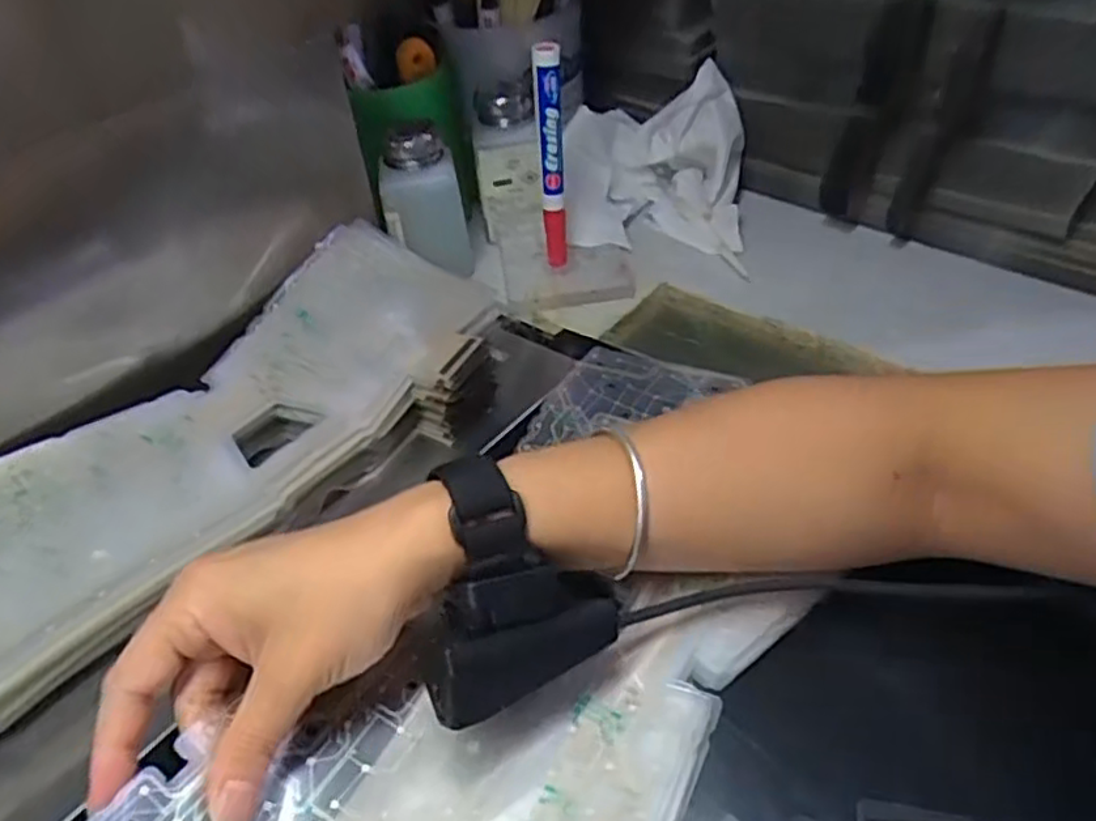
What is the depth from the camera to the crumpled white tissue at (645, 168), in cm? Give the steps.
Opposite edges: (706, 58), (705, 253)
Physical size across the line of sight ~ 14.2 cm
Size in pixels = sqrt((706 - 705)**2 + (253 - 58)**2) = 195 px
Focal length ~ 790 px
Distance = focal length * physical size / size in pixels = 790 * 14.2 / 195 = 57.5 cm
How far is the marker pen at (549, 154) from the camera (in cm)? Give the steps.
Opposite edges: (545, 41), (553, 268)
Physical size across the line of sight ~ 14.6 cm
Size in pixels = sqrt((553 - 545)**2 + (268 - 41)**2) = 227 px
Distance = focal length * physical size / size in pixels = 790 * 14.6 / 227 = 50.8 cm
